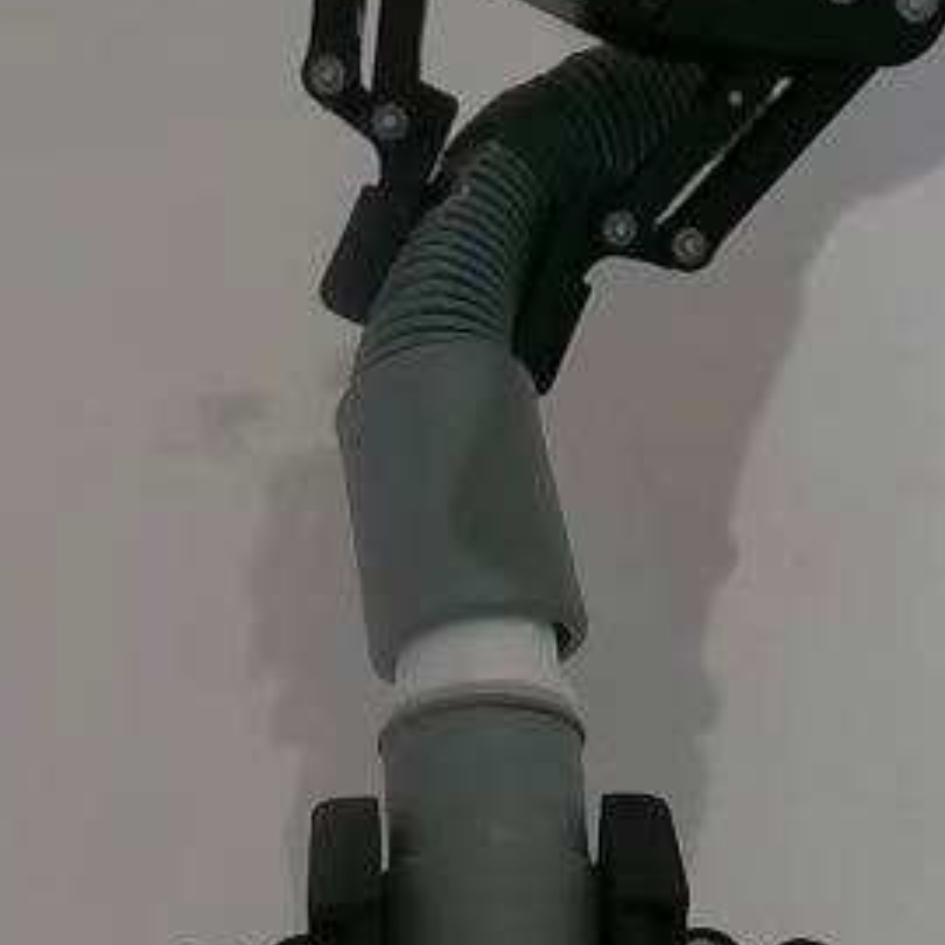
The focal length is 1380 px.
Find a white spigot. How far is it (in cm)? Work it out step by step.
Position in the image: (481, 670)
Opposite edges: (397, 665), (558, 665)
Size in pixels = 558 - 397 = 161 px
Physical size ≈ 2.0 cm
Depth = focal length * physical size / size in pixels = 1380 * 2.0 / 161 = 17.1 cm
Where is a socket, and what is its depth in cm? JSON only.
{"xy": [460, 495], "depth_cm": 17.1}
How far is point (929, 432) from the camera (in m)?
0.280
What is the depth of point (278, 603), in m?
0.295
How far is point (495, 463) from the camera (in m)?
0.173
